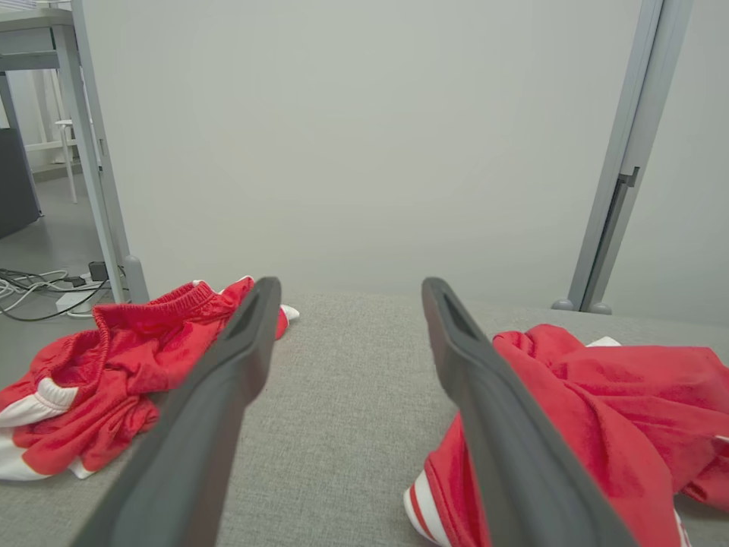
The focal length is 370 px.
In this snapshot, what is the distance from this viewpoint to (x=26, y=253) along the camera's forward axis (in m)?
1.454

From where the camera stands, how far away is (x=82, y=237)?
63.91 inches

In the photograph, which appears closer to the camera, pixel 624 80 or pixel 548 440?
pixel 548 440

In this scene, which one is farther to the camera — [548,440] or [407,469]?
[407,469]

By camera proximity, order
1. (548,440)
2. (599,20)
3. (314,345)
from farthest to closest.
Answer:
1. (599,20)
2. (314,345)
3. (548,440)

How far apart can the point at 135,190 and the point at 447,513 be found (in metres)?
0.878

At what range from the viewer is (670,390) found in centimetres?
22.8

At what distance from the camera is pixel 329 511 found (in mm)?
218

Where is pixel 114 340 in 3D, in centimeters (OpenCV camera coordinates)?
(-20.4, 5.5, 29.9)

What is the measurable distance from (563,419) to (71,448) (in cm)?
29.2

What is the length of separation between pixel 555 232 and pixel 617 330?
31.5 cm

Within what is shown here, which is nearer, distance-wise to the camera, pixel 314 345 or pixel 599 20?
pixel 314 345

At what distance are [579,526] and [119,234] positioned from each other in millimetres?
1022

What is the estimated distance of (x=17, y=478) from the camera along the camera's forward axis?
0.735ft

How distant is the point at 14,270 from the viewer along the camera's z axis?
1.318m

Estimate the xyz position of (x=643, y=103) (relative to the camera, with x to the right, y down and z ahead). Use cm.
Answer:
(45.1, -27.5, 58.3)

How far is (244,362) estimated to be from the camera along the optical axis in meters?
0.076

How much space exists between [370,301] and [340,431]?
20.8cm

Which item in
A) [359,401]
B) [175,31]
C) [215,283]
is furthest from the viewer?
[215,283]

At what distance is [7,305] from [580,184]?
161.9cm

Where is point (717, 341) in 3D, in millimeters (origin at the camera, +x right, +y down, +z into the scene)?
(379, 73, 390)

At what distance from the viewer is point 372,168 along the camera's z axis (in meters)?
0.696

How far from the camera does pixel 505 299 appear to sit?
0.755 metres
